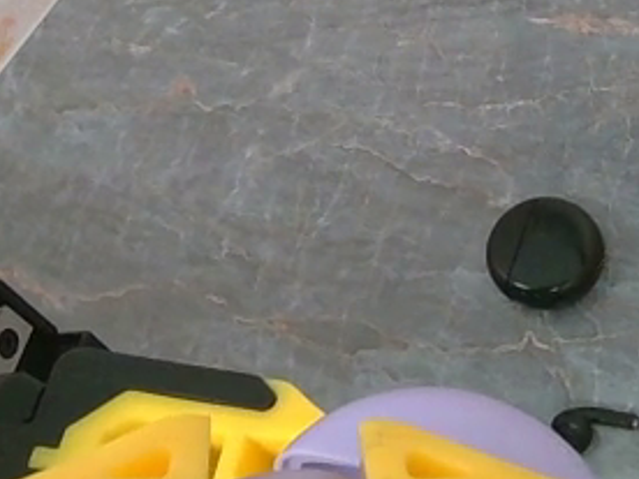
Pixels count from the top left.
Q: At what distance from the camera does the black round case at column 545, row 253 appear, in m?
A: Around 0.386 meters.
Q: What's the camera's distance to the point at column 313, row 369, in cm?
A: Around 43.7 centimeters.
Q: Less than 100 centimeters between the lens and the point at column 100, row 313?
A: Yes.
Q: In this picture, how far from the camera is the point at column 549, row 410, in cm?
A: Around 38.0 centimeters.
